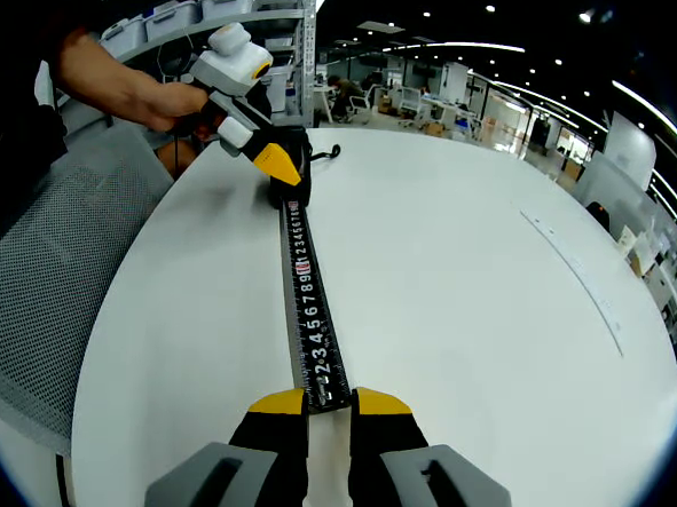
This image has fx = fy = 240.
Of the two, the surface at x=457, y=120 and the surface at x=299, y=110, the one nearest the camera is the surface at x=299, y=110.
The camera's distance to the surface at x=423, y=206 comes out to 28.8 cm.
The camera sees the surface at x=230, y=172 at a depth of 34.4 cm.
The distance between the lens and the surface at x=496, y=125 is 383.6 cm.
